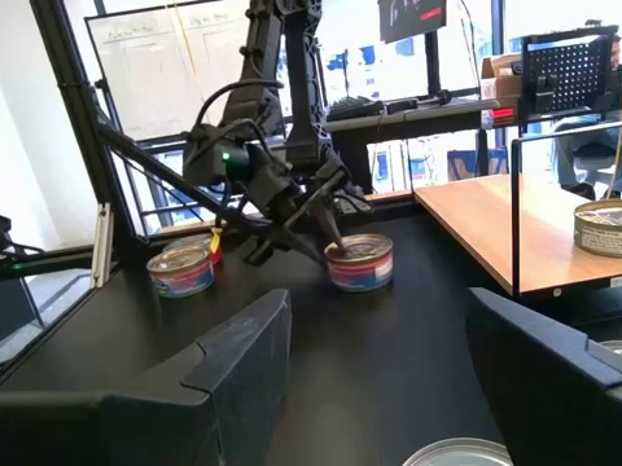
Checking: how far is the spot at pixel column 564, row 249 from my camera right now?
It's 421 millimetres away.
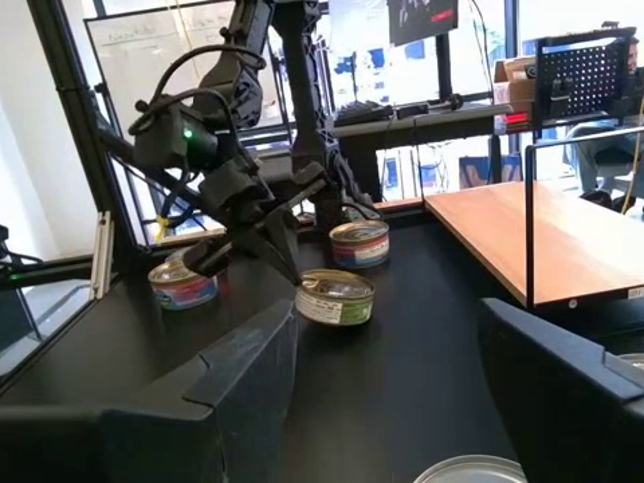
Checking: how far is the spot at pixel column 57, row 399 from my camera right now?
It's 433 millimetres away.
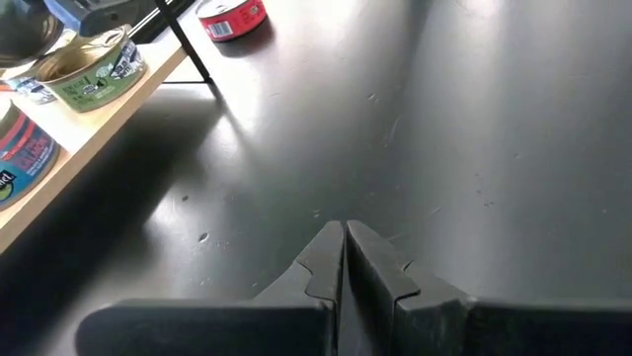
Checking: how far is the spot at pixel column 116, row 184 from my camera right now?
It's 284 millimetres away.
